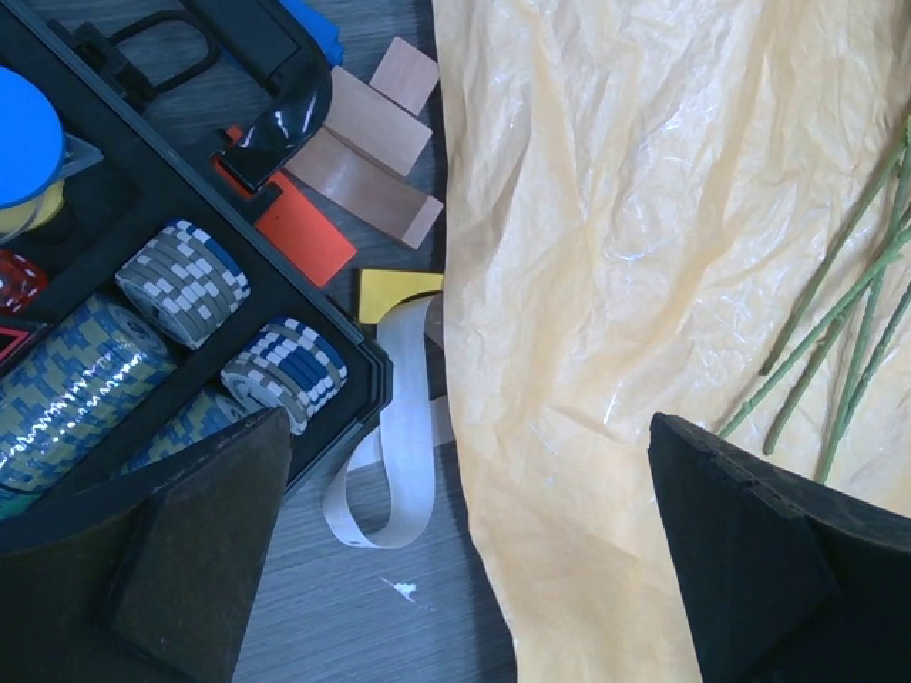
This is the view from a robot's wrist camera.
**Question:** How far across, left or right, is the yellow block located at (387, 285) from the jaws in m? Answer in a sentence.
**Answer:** The sideways correction needed to align the end effector with the yellow block located at (387, 285) is 0.037m left.

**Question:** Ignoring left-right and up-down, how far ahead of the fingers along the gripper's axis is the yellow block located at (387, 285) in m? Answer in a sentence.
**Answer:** Ignoring sideways offset, the yellow block located at (387, 285) is ahead of the fingertips along the tool axis by 0.117m.

